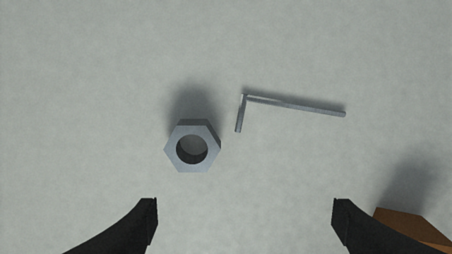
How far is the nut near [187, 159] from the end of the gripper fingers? 9.6 cm
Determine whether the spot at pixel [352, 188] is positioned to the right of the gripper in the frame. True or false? True
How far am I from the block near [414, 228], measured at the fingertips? 17.3 cm
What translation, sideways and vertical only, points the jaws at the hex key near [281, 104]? 3.5 cm to the right, 3.7 cm up
